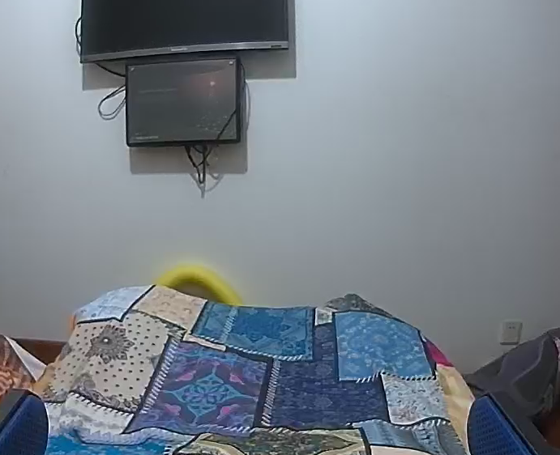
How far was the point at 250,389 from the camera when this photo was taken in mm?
832

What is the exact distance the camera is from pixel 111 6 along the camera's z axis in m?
1.55

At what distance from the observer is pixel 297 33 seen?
1.64 metres

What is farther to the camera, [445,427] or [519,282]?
[519,282]

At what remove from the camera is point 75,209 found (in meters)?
1.74

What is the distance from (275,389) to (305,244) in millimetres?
929

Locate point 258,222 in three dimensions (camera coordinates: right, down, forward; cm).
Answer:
(-7.6, -1.8, 174.1)

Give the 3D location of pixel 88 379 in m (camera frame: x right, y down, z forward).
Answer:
(-0.328, 0.260, 0.790)

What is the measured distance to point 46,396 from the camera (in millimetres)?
795

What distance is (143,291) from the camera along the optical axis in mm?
1117

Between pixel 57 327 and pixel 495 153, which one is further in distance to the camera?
pixel 57 327

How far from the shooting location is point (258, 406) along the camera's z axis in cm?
78.3

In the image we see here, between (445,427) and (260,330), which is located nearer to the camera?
(445,427)

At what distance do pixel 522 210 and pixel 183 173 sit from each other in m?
1.24

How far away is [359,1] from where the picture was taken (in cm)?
161.1

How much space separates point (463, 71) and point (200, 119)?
3.070ft

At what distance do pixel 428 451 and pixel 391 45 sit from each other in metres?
1.39

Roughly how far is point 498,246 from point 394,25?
87.9 cm

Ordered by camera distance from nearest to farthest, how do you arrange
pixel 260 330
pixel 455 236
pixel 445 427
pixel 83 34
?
1. pixel 445 427
2. pixel 260 330
3. pixel 83 34
4. pixel 455 236

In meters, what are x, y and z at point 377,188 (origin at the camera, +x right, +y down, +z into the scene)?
(0.337, -0.137, 1.712)

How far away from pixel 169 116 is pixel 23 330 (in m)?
1.06

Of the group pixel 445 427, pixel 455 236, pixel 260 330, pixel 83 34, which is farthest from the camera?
pixel 455 236

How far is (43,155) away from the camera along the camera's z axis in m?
1.72
